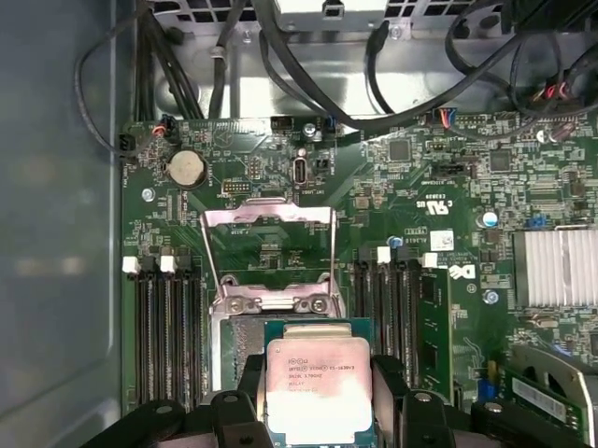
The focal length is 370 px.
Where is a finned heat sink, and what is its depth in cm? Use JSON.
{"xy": [556, 266], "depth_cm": 20.2}
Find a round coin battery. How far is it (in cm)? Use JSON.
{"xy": [186, 169], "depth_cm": 21.1}
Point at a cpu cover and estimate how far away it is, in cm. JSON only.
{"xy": [267, 210], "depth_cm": 21.4}
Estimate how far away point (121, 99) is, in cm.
22.1
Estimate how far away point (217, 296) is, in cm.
20.9
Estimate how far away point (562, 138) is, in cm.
21.3
